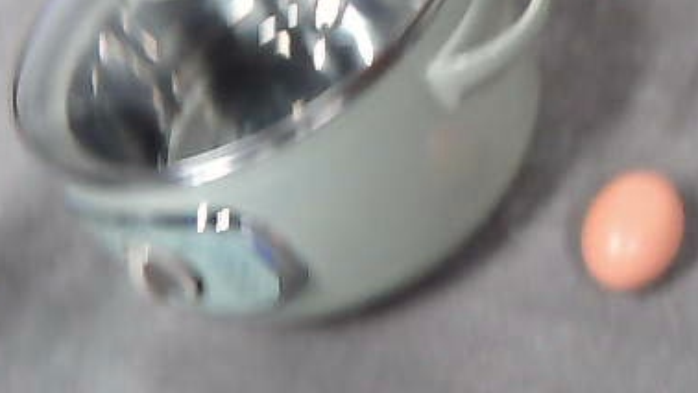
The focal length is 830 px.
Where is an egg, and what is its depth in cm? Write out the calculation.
Location: (634, 226)
Endpoints: (632, 172), (632, 290)
Size in pixels = 290 - 172 = 118 px
True size ~ 5.4 cm
Depth = focal length * true size / size in pixels = 830 * 5.4 / 118 = 38.0 cm
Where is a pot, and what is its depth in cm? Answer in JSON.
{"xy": [276, 83], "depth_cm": 50.8}
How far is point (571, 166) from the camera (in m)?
0.44
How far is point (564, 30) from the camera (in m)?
0.49
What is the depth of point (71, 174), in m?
0.37
